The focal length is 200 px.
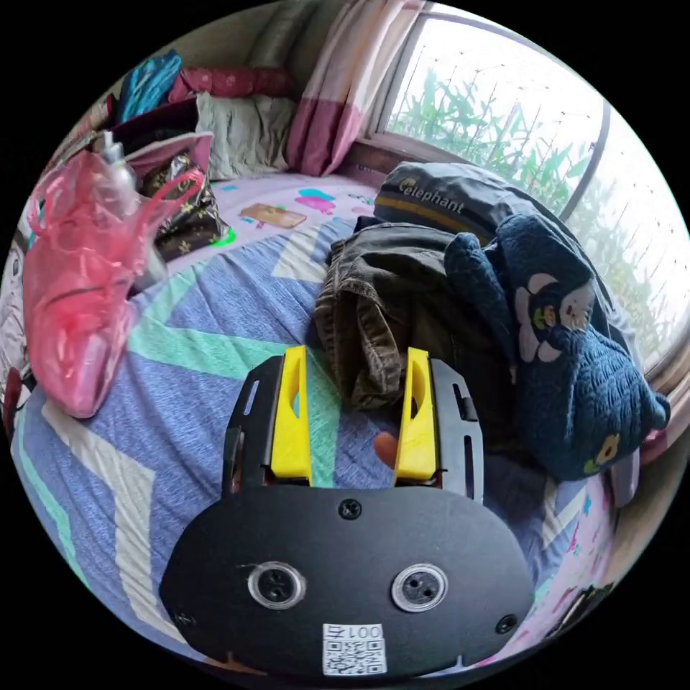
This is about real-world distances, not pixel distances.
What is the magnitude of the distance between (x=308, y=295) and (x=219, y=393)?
0.531 feet

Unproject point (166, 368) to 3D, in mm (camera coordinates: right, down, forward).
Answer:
(-187, 17, 160)

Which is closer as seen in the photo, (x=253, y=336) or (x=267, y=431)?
(x=267, y=431)

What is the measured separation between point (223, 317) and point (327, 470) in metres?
0.197

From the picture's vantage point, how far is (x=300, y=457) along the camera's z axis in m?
0.064

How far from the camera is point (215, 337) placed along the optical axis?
0.193 meters

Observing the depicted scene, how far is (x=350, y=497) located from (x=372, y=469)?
0.440 ft

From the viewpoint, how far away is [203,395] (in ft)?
0.518

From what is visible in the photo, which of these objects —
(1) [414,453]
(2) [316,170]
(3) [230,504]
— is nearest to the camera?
(3) [230,504]

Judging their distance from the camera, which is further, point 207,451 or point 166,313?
point 166,313

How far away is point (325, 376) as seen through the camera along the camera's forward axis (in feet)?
0.656

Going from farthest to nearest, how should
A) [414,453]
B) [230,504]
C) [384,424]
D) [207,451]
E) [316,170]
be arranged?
1. [316,170]
2. [384,424]
3. [207,451]
4. [414,453]
5. [230,504]

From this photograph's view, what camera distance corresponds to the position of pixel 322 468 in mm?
153

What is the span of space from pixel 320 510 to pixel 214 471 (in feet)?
0.469

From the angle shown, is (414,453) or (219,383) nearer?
(414,453)

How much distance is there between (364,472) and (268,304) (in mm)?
211

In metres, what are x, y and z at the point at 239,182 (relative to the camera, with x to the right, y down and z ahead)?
(-0.466, -0.734, 0.617)

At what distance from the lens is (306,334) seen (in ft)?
0.729

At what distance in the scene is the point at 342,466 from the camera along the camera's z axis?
0.158m

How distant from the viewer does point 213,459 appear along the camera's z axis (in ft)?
0.435

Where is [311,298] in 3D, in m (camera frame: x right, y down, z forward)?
(-0.046, -0.069, 0.255)

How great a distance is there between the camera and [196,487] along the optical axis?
115 mm

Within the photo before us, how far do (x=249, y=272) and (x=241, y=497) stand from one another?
0.283m
